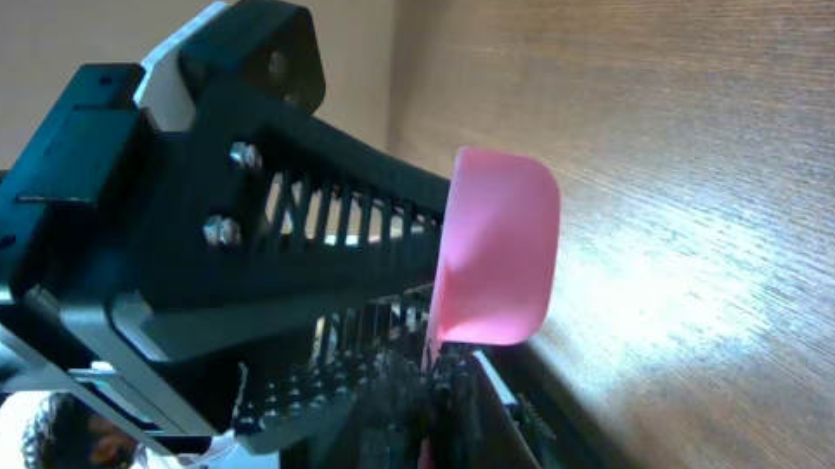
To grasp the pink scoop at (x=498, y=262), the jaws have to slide right.
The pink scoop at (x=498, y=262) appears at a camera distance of 10.3 centimeters.
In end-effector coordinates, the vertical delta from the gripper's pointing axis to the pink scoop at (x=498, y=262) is 1.4 centimeters up.
